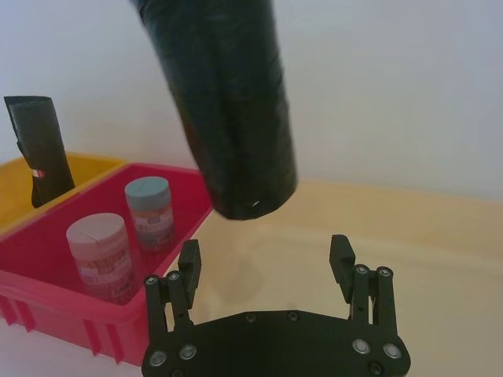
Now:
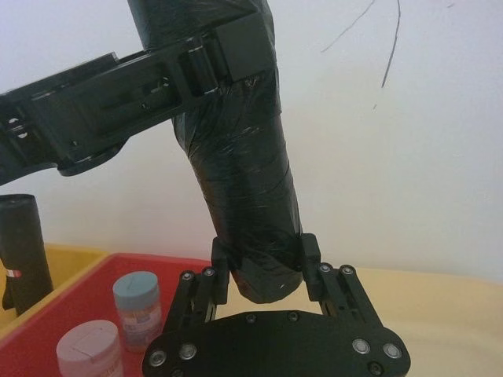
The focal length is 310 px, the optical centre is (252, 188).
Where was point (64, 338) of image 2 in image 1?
[74, 224]
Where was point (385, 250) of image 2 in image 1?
[410, 172]
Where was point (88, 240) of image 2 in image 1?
[109, 152]
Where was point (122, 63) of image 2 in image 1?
moved
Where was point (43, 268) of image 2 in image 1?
[65, 171]
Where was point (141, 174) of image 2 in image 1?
[157, 82]
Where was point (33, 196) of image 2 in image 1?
[49, 98]
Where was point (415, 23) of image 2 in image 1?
out of view
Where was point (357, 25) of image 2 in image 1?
out of view
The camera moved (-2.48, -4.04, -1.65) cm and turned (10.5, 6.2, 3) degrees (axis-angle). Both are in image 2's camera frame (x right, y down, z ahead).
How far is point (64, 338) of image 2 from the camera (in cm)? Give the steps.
Match in image 1: (74, 224)
Lens distortion: small
With the camera's turn undone = (74, 224) rotated by (-10.5, -6.2, -3) degrees = (21, 300)
Parallax in x = 21 - 64 = -43 px
Pixels from centre = 21 - 252 = -231 px
Depth = (focal length · move right - pixels from centre · move ahead) / parallax = (310 · (-2.48) - (-231) · (-1.65)) / (-43) = (-768.8 - 381.15) / (-43) = -1149.95 / (-43) = 26.7 cm
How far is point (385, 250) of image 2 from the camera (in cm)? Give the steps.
Match in image 1: (410, 172)
Lens distortion: small
With the camera's turn undone = (410, 172) rotated by (-10.5, -6.2, -3) degrees = (371, 221)
Parallax in y = 221 - 250 = -29 px
Pixels from centre = 221 - 188 = 33 px
Depth = (focal length · move down - pixels from centre · move ahead) / parallax = (310 · (-4.04) - 33 · (-1.65)) / (-29) = (-1252.4 - (-54.45)) / (-29) = -1197.95 / (-29) = 41.3 cm
